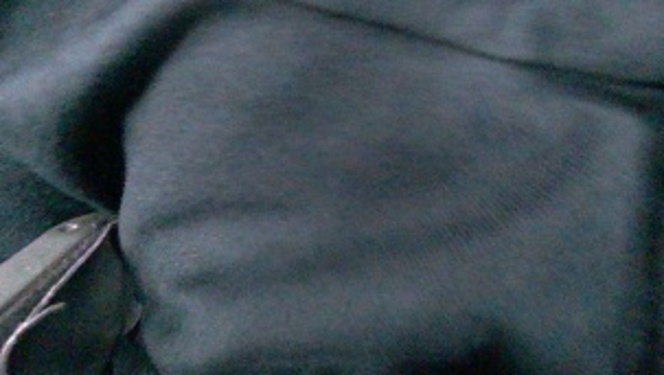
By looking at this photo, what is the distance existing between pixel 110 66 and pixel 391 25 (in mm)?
50

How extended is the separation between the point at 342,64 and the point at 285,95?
0.011 m

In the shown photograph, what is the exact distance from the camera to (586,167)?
0.246 ft

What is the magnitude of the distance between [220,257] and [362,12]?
0.048 metres

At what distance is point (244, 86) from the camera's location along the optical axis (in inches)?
3.15

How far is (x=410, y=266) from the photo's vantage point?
2.89 inches

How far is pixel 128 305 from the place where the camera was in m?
0.083

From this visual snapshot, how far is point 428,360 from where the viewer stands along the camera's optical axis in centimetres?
6.9

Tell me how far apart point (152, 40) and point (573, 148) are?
2.88 inches

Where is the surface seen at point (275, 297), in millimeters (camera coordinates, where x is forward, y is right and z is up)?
(73, -9, -17)

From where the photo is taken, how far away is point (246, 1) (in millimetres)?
83

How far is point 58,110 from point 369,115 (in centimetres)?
5.4

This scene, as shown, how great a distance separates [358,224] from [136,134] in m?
0.041

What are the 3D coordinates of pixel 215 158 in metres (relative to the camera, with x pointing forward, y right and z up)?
(0.076, -0.019, 0.005)

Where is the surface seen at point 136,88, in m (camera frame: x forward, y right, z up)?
(0.083, -0.034, 0.017)

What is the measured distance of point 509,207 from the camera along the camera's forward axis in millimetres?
75

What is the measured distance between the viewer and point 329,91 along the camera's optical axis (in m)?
0.081

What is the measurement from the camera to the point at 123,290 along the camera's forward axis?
0.083 meters
